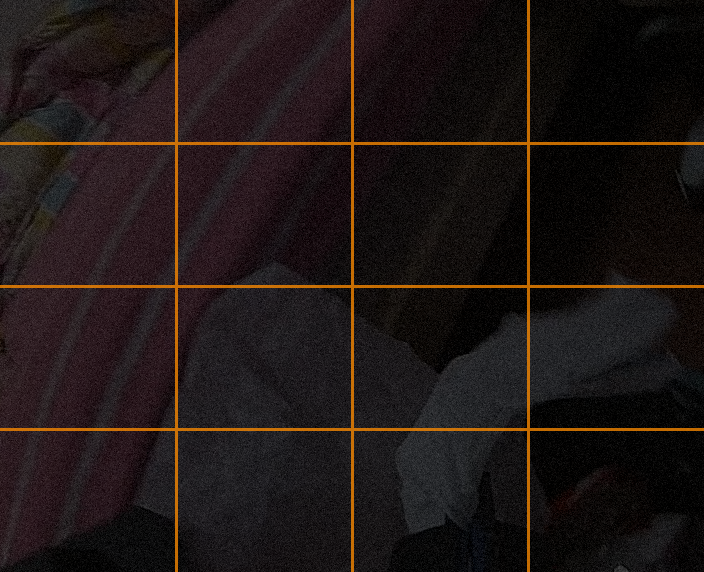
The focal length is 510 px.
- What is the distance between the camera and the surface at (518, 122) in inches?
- about 21.8 inches
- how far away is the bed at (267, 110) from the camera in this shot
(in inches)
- about 16.0 inches
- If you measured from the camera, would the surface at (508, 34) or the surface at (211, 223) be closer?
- the surface at (211, 223)
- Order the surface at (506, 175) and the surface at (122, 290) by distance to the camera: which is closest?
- the surface at (122, 290)
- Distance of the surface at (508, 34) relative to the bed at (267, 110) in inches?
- about 12.7 inches
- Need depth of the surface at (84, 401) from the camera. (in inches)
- about 13.6 inches
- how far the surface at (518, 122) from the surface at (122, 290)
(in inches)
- about 17.8 inches
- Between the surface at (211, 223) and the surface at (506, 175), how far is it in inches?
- about 13.0 inches
